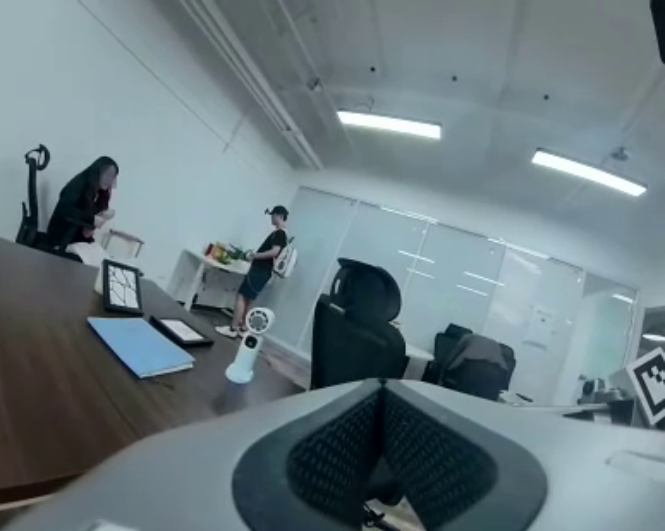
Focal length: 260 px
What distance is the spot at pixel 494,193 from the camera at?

308.8 cm

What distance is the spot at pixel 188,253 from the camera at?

313.7 cm

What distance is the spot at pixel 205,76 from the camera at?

244.3 cm

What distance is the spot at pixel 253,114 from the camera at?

324.3 cm

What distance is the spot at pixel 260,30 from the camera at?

244.2 cm

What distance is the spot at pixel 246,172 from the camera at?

352.4 cm

